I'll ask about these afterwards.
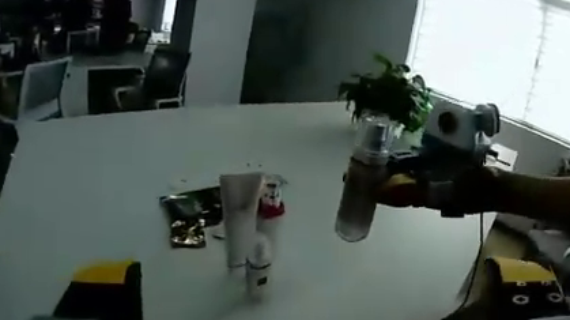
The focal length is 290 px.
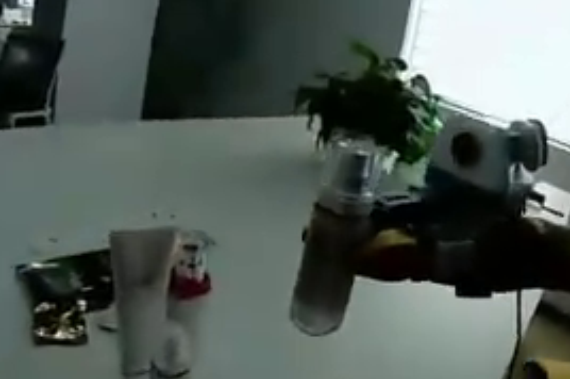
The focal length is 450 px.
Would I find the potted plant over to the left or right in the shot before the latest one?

Right.

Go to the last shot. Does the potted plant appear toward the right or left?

Right.

